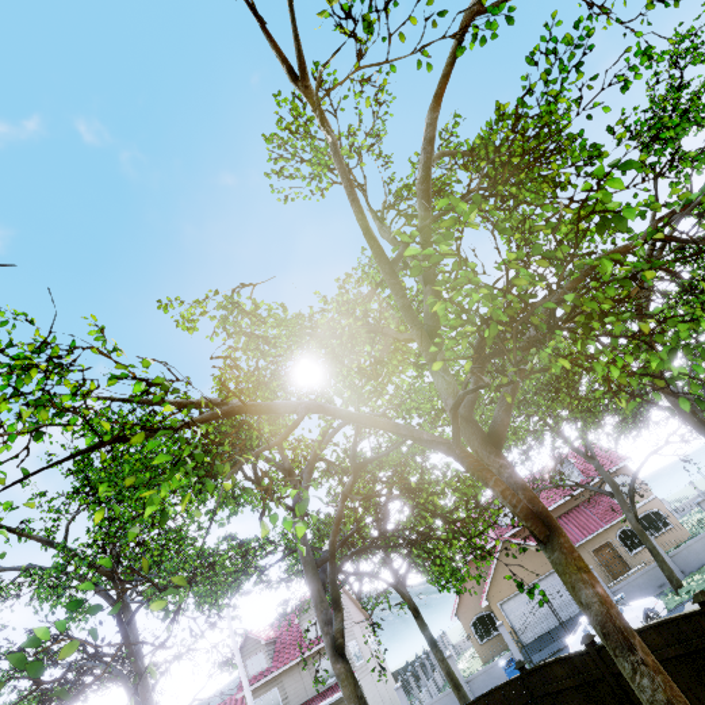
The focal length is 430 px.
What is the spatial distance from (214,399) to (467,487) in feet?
22.2

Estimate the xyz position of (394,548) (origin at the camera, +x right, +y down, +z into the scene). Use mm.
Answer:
(1215, 5753, 12991)

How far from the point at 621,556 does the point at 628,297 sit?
1352 inches

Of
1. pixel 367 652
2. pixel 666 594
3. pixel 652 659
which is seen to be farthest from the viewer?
pixel 367 652

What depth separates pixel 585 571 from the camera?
6.21 metres

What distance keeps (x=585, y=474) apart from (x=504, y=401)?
114 ft

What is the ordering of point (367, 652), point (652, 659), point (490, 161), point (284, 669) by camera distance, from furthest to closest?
point (367, 652) → point (284, 669) → point (490, 161) → point (652, 659)

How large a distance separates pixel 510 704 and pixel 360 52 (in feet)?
47.4

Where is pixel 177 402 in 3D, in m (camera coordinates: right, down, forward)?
(-2.44, 0.69, 6.04)

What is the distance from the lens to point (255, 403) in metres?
6.17

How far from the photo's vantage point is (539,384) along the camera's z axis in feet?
51.4

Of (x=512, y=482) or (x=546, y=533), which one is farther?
(x=512, y=482)

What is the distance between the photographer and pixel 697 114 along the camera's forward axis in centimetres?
1122

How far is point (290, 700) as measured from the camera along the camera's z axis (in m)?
30.2

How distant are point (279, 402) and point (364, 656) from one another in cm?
3417

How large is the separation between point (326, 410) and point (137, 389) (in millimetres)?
3322

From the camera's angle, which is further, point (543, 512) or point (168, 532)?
point (168, 532)

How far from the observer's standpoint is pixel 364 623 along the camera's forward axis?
3681 centimetres

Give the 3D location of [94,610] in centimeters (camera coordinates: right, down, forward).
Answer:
(-186, 185, 317)

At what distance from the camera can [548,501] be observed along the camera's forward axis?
118 feet

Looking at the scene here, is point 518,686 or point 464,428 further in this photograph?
point 518,686

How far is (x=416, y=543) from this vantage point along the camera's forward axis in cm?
1315

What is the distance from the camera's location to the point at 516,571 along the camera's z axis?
29602mm
